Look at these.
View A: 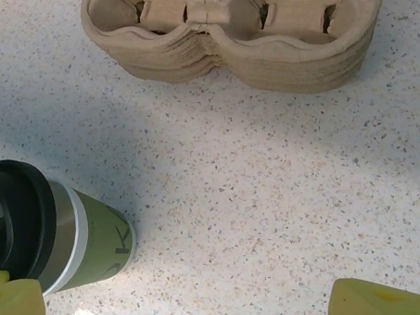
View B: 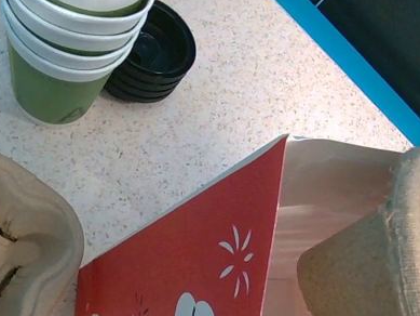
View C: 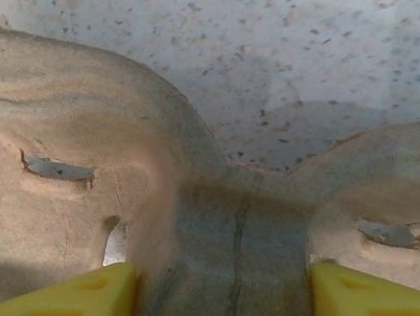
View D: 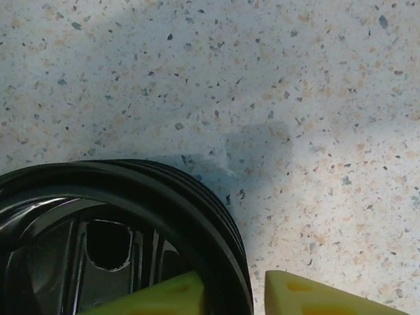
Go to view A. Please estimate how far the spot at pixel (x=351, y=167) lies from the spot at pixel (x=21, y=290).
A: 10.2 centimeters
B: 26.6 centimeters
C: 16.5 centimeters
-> B
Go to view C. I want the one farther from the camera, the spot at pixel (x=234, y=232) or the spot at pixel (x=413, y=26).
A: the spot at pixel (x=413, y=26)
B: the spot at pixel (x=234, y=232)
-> A
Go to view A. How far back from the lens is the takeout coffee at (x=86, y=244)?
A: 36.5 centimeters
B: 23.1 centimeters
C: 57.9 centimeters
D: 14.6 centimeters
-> B
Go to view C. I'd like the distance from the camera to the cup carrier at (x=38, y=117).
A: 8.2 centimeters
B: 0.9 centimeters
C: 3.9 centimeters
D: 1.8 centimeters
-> A
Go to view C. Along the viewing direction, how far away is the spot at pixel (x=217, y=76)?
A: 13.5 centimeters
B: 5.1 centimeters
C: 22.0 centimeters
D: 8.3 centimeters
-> A
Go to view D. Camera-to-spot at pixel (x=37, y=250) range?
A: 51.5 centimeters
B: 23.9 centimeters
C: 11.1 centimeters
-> C
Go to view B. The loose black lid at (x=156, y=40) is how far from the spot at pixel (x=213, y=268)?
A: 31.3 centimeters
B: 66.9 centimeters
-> A
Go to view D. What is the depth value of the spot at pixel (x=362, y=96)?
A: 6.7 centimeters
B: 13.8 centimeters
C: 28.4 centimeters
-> B
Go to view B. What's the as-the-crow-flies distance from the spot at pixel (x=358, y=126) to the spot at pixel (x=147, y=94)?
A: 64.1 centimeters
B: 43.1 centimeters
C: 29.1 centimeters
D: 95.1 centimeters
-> C
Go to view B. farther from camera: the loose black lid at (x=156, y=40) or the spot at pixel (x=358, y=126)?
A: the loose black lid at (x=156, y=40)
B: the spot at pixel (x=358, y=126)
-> B
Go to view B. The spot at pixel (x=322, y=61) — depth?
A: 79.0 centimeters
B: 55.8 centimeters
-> B
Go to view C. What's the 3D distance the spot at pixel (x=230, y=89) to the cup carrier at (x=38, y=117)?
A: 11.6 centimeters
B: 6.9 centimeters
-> B
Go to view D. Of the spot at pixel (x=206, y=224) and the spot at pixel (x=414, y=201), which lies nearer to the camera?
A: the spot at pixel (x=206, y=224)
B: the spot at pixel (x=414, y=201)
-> A
